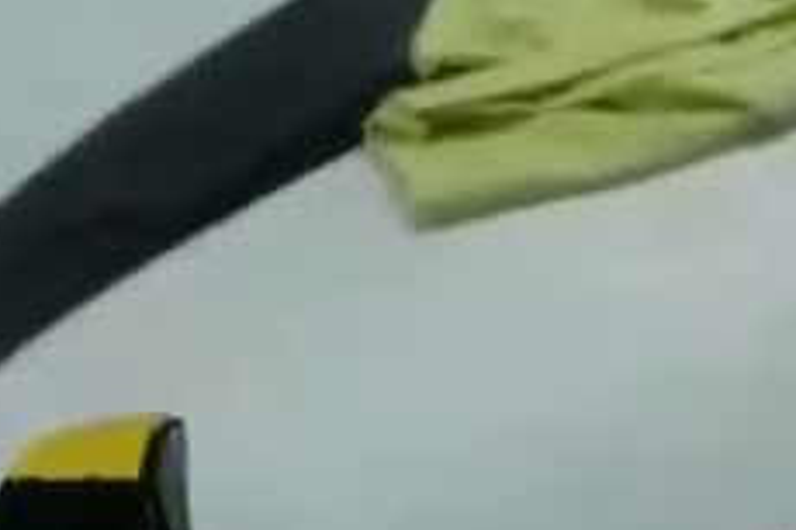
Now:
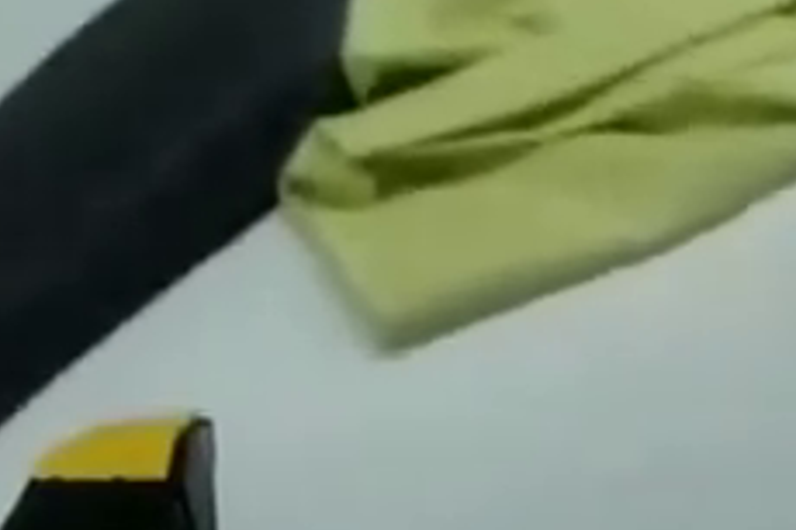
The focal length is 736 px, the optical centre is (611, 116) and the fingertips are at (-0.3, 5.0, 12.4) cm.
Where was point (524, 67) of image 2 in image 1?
[533, 65]
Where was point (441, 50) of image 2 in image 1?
[478, 54]
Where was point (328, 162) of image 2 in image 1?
[398, 114]
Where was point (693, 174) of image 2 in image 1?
[645, 140]
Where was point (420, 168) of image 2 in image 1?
[459, 121]
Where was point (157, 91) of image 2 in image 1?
[281, 75]
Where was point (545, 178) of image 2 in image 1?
[541, 136]
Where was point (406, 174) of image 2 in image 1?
[449, 125]
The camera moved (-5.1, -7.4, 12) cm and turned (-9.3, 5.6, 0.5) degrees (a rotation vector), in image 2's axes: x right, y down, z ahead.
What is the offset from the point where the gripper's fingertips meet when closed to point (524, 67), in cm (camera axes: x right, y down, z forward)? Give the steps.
Match in image 1: (533, 65)
Lens distortion: small
Without the rotation = (533, 65) rotated by (9.3, -5.6, -0.5) degrees = (455, -58)
Disparity in y = -58 − 67 = -125 px
Pixels from centre = -58 − 116 = -174 px
Depth = (focal length × move down − pixels from centre × move ahead) ÷ disparity = (736 × (-7.4) − (-174) × 12) ÷ (-125) = (-5446.4 − (-2088)) ÷ (-125) = -3358.4 ÷ (-125) = 26.9 cm
Right of the camera = (x − centre x) × depth ÷ focal length = (524 − 611) × 26.9 ÷ 736 = -3.2 cm
Down from the camera = (y − centre y) × depth ÷ focal length = (67 − 116) × 26.9 ÷ 736 = -1.8 cm
Offset = (right, down, depth) − fingertips = (-3.2, -1.8, 26.9) − (-0.3, 5.0, 12.4) = (-2.9, -6.8, 14.5) cm
Between the fingers? no
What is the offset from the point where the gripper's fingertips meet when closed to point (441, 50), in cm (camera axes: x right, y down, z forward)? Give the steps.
Match in image 1: (478, 54)
Lens distortion: small
Without the rotation = (478, 54) rotated by (9.3, -5.6, -0.5) degrees = (396, -71)
Disparity in y = -71 − 50 = -121 px
Pixels from centre = -71 − 116 = -187 px
Depth = (focal length × move down − pixels from centre × move ahead) ÷ disparity = (736 × (-7.4) − (-187) × 12) ÷ (-121) = (-5446.4 − (-2244)) ÷ (-121) = -3202.4 ÷ (-121) = 26.5 cm
Right of the camera = (x − centre x) × depth ÷ focal length = (441 − 611) × 26.5 ÷ 736 = -6.1 cm
Down from the camera = (y − centre y) × depth ÷ focal length = (50 − 116) × 26.5 ÷ 736 = -2.4 cm
Offset = (right, down, depth) − fingertips = (-6.1, -2.4, 26.5) − (-0.3, 5.0, 12.4) = (-5.8, -7.4, 14.1) cm
Between the fingers? no
